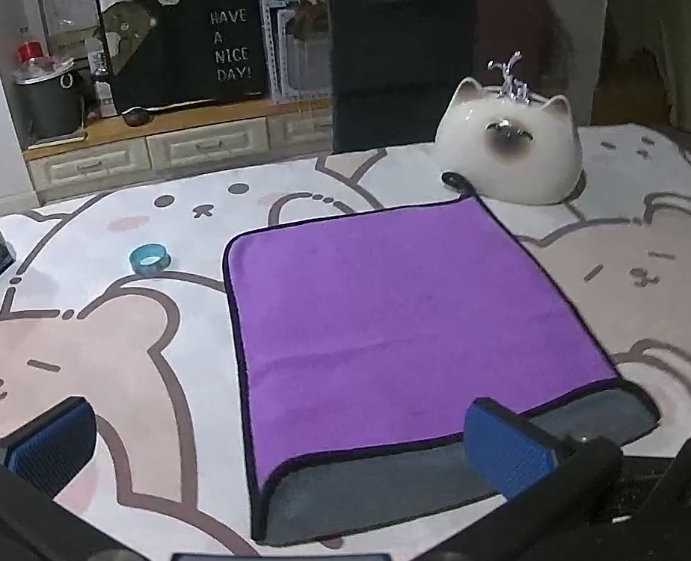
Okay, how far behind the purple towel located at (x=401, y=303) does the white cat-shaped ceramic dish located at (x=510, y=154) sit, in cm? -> 10.1 cm
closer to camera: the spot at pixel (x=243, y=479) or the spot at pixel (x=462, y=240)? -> The spot at pixel (x=243, y=479)
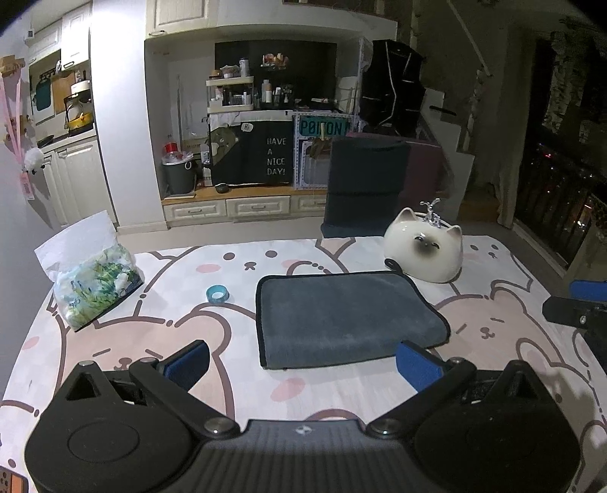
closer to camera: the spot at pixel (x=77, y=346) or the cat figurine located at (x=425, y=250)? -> The spot at pixel (x=77, y=346)
